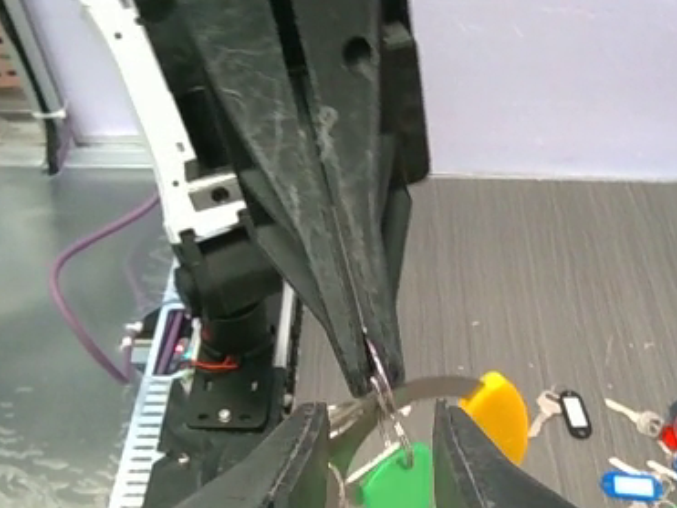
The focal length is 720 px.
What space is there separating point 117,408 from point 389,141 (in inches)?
19.59

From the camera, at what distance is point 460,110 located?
0.850 meters

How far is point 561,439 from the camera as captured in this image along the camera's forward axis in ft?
1.932

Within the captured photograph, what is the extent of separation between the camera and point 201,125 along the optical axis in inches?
8.82

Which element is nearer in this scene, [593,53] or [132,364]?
[132,364]

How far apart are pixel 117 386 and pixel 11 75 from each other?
46.4 centimetres

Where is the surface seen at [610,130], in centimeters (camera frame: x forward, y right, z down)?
(85.6, 32.6, -14.7)

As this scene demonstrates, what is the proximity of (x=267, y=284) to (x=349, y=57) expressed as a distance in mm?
407

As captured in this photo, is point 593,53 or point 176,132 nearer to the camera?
point 176,132

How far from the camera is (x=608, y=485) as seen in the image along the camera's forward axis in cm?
55.3

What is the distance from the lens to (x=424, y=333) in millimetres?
679

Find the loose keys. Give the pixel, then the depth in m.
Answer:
[632,483], 0.551 m

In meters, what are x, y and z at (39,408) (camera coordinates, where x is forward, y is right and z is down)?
(0.632, -0.261, 0.135)

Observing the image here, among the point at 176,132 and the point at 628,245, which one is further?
the point at 628,245

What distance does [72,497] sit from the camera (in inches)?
22.41

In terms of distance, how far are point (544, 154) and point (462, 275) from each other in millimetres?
245

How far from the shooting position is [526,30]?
2.556 ft

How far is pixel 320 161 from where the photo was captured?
0.181m
